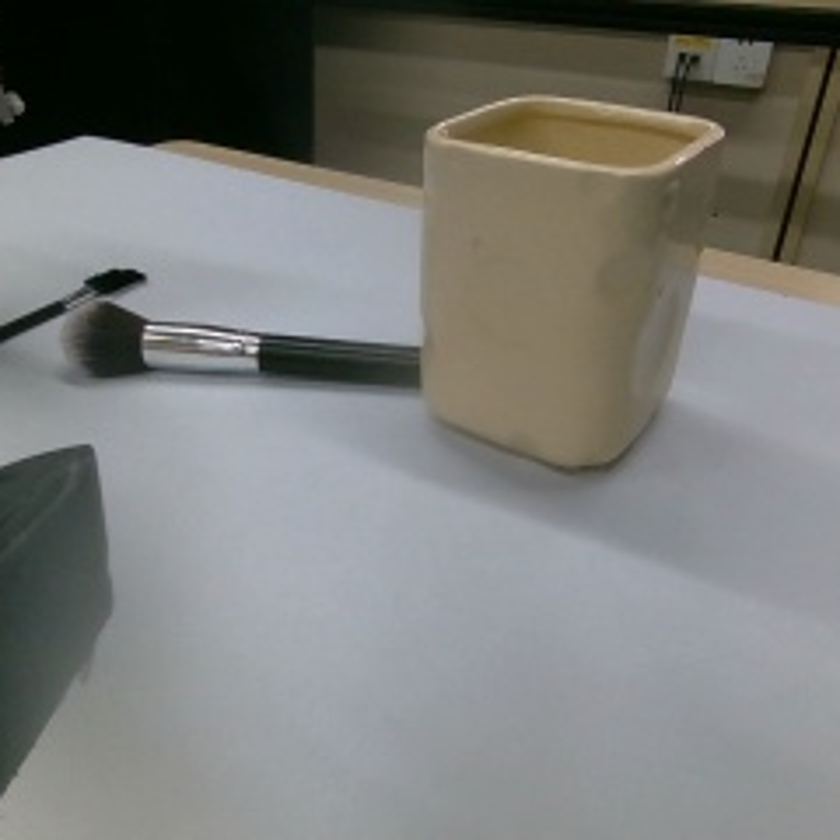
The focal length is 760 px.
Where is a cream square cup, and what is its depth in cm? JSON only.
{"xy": [565, 180], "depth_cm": 21.4}
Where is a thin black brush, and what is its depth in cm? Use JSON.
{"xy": [117, 344], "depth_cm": 31.9}
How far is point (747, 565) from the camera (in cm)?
23.3
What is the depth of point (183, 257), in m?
0.440
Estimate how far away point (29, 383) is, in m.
0.325
